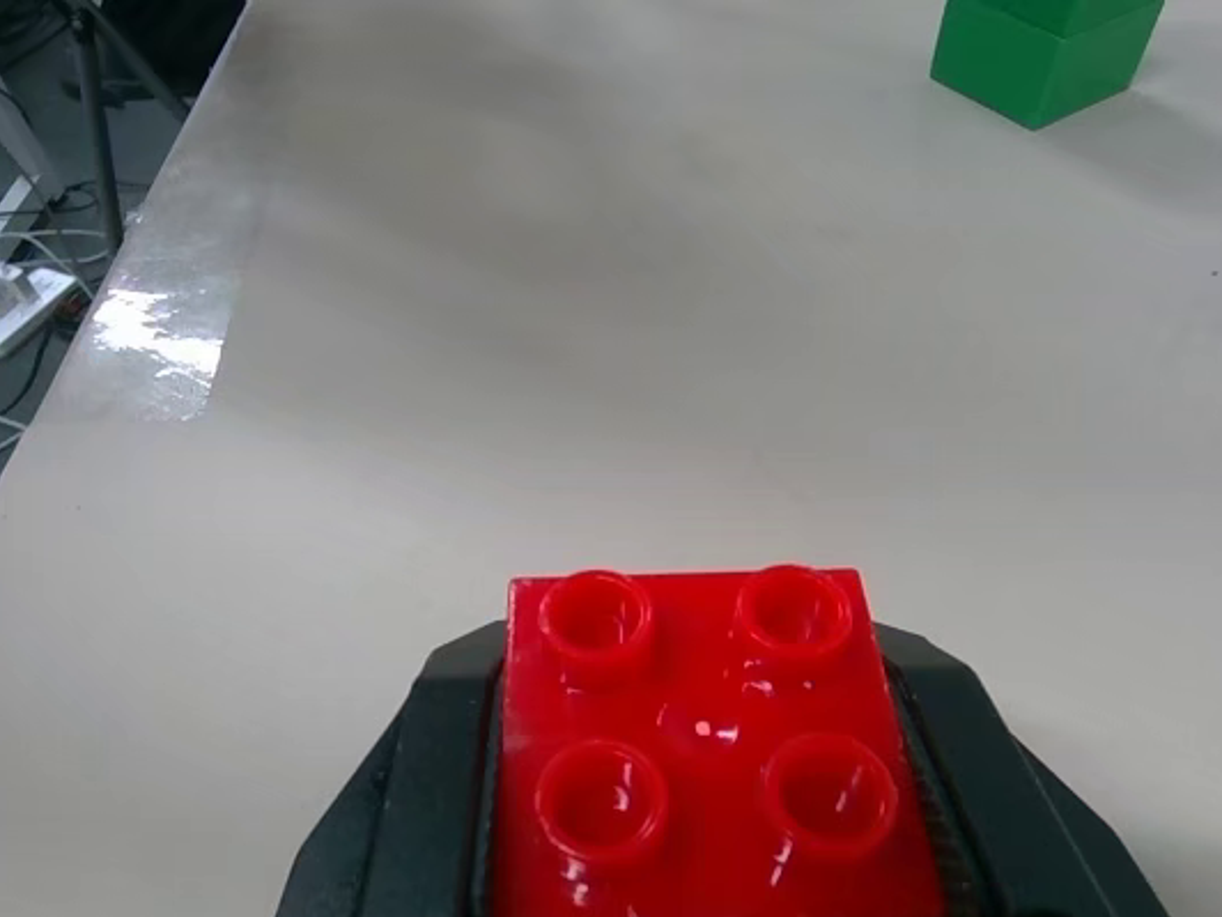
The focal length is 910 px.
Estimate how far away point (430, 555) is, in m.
0.131
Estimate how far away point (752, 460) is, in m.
0.141
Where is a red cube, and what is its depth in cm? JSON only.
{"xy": [715, 874], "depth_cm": 6.3}
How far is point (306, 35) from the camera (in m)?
0.235
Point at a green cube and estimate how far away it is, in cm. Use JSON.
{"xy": [1004, 63], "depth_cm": 19.2}
